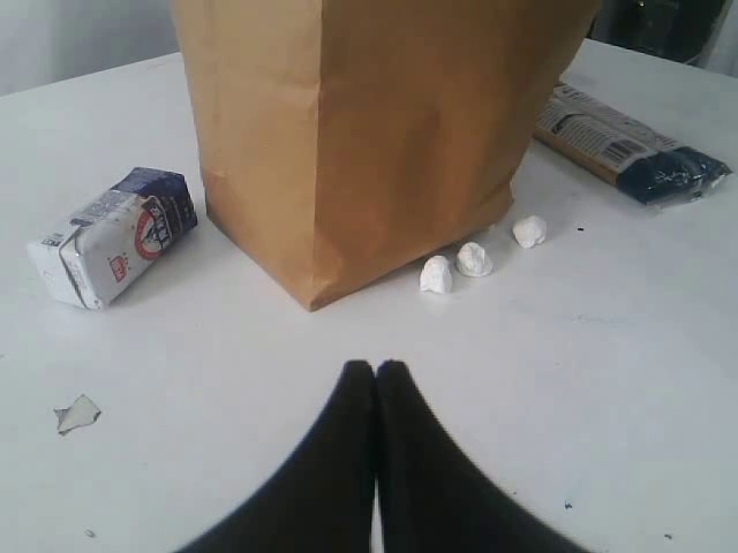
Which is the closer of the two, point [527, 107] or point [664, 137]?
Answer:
Point [527, 107]
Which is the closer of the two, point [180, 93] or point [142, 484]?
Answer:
Point [142, 484]
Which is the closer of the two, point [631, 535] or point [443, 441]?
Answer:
Point [443, 441]
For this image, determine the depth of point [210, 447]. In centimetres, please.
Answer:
28.5 cm
